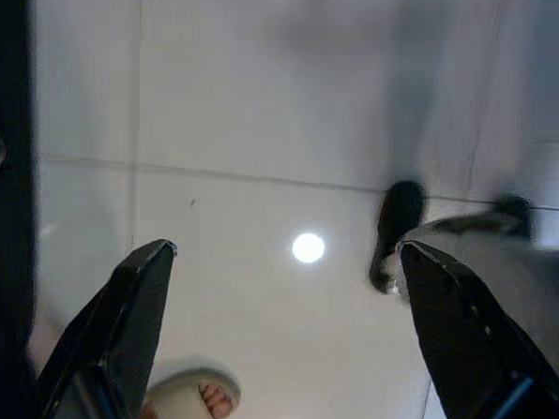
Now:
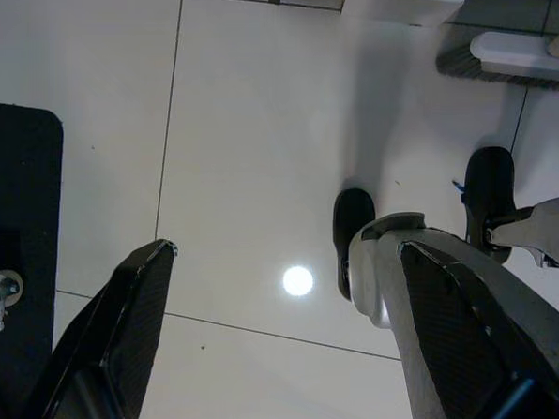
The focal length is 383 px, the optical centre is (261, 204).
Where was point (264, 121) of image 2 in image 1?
out of view
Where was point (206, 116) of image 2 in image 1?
out of view
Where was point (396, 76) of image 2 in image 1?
out of view
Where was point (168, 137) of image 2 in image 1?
out of view
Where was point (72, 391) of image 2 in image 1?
on the gripper
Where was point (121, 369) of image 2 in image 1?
on the gripper
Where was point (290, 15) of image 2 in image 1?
out of view
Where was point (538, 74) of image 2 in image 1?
out of view
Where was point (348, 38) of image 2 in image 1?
out of view
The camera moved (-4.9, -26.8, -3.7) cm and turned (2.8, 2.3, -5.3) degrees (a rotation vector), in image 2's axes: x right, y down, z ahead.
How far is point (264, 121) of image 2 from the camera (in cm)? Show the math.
Same point in image 1: out of view, so can't triangulate
Estimated depth ≈ 61.7 cm
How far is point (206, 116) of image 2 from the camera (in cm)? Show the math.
Same point in image 1: out of view, so can't triangulate
Estimated depth ≈ 62.6 cm
